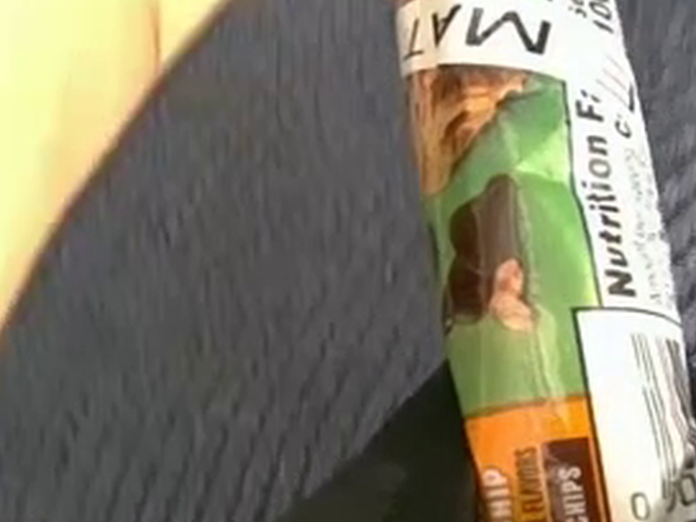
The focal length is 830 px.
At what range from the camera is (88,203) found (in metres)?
0.16

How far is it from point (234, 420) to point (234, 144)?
0.160 ft

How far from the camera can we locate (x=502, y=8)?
0.260ft

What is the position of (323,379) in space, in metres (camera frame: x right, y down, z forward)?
(-0.003, 0.019, 0.138)

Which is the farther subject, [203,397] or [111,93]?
[111,93]

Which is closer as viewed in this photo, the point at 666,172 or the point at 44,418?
the point at 666,172

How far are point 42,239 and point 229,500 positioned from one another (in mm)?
60

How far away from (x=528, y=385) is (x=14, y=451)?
0.11m

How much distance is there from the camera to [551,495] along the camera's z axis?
0.221ft

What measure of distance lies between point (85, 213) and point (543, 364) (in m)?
0.11

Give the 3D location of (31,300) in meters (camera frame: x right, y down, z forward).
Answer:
(-0.055, 0.007, 0.157)

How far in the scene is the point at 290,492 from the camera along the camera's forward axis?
135 millimetres

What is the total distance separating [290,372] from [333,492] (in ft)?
0.24

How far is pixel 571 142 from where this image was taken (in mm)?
75

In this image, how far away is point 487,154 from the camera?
0.08 metres

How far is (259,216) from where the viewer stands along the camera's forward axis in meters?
0.15

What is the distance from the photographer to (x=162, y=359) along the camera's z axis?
0.15 m

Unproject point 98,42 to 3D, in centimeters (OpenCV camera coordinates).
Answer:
(-4.8, -4.3, 16.9)

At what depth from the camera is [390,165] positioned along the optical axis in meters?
0.14

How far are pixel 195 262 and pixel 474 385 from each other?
86mm

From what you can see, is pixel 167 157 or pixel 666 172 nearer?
pixel 666 172
